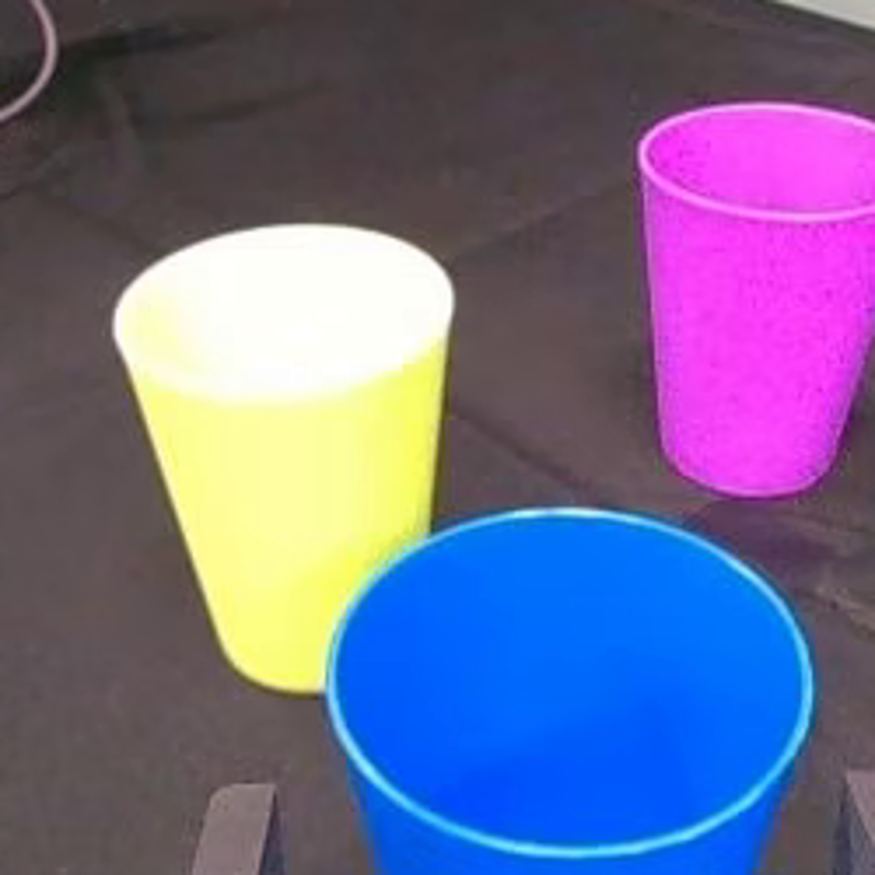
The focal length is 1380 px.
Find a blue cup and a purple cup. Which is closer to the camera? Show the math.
Blue cup: pixel (572, 694), depth ≈ 22.3 cm
Purple cup: pixel (743, 372), depth ≈ 31.5 cm
Depths: 22.3 < 31.5
Answer: blue cup
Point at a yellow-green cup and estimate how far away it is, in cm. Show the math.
Location: (285, 348)
Edges: (168, 497), (440, 405)
Size in pixels = √((440 - 168)² + (497 - 405)²) = 287 px
Actual size ≈ 5.5 cm
Depth = focal length · actual size / size in pixels = 1380 · 5.5 / 287 = 26.4 cm
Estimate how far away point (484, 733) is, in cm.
22.3
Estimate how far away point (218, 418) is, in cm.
23.6
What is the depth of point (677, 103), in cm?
55.1
